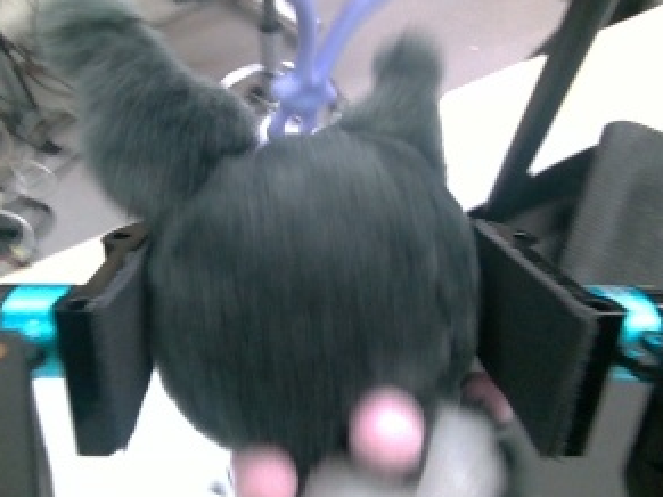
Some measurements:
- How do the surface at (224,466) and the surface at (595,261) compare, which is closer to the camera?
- Looks like the surface at (224,466).
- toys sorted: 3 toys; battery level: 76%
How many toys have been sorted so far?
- 3 toys
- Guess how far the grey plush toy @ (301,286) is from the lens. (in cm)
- It's about 7.6 centimetres away.
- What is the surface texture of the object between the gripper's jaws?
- It has a soft, furry texture.
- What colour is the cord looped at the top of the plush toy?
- The cord is a light purple-blue.
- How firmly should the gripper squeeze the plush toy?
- Gently, since it is soft.
